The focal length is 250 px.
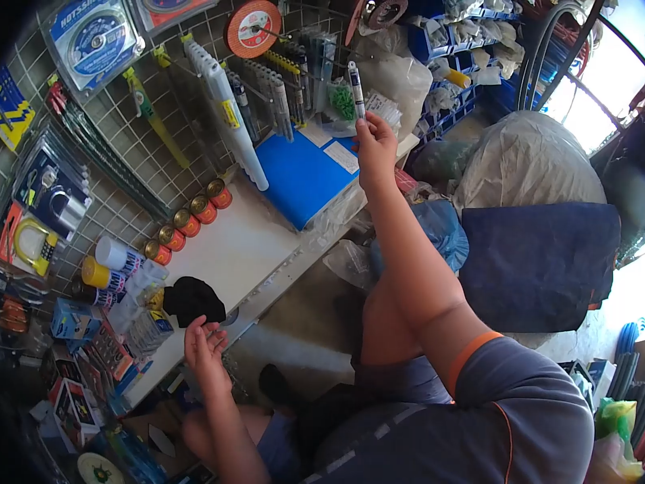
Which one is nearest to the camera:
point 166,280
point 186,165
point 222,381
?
point 222,381

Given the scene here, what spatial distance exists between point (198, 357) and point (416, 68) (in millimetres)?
780

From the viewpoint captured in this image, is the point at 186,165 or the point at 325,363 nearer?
the point at 186,165

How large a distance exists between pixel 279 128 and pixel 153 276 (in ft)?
1.523

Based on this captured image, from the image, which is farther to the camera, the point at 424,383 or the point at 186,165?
the point at 186,165

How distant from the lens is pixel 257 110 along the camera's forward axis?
1.708 ft

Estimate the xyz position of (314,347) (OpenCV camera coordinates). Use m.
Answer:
(-0.034, 0.367, 0.814)

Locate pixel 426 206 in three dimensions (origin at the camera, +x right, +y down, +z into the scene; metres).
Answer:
(0.318, -0.108, 0.714)

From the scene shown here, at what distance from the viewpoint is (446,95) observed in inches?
28.22

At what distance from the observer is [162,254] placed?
547 millimetres

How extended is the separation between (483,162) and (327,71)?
600 millimetres

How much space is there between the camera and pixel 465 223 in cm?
69.8

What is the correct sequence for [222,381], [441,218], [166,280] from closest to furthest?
[222,381]
[166,280]
[441,218]

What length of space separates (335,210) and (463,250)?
39.4 centimetres

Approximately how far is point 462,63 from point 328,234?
0.861 metres

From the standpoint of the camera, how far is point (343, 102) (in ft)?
1.780

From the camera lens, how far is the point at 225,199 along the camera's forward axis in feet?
1.980

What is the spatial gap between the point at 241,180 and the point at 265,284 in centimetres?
37.5

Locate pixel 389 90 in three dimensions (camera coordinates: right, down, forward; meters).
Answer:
(0.161, -0.378, 0.521)

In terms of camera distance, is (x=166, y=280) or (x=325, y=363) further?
(x=325, y=363)

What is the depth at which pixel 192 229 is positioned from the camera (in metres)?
0.581

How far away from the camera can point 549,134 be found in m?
0.512

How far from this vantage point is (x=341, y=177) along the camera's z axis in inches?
22.96
